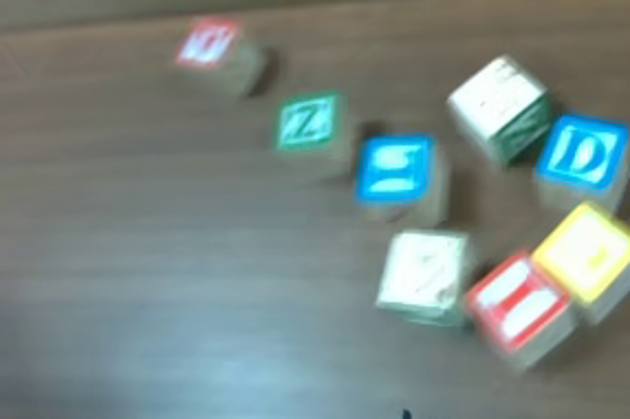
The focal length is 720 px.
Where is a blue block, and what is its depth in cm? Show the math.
Pixel: (393, 179)
Endpoints: (360, 169), (430, 169)
Span in pixels = 430 - 360 = 70 px
True span ≈ 3.2 cm
Depth = focal length × true span / span in pixels = 720 × 3.2 / 70 = 32.9 cm
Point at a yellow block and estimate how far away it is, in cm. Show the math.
Pixel: (589, 248)
Endpoints: (560, 281), (615, 221)
Span in pixels = √((615 - 560)² + (281 - 221)²) = 81 px
True span ≈ 3.1 cm
Depth = focal length × true span / span in pixels = 720 × 3.1 / 81 = 27.6 cm
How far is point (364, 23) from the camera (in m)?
0.402
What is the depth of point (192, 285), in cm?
35.5
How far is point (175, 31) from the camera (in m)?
0.448
